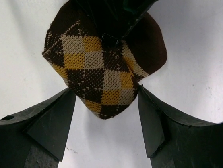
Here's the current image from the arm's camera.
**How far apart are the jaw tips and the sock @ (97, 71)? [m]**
0.036

